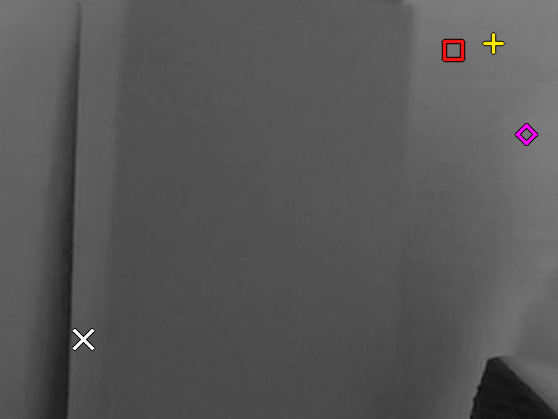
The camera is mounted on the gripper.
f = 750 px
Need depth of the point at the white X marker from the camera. The camera is 6.9 centimetres from the point at the white X marker.
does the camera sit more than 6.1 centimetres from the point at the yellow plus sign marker yes
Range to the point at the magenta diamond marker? I'd estimate 10.6 centimetres.
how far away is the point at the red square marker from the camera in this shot 10.9 centimetres.
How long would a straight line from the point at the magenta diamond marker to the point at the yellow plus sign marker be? Just about 1.3 centimetres.
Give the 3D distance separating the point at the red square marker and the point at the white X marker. Approximately 6.8 centimetres.
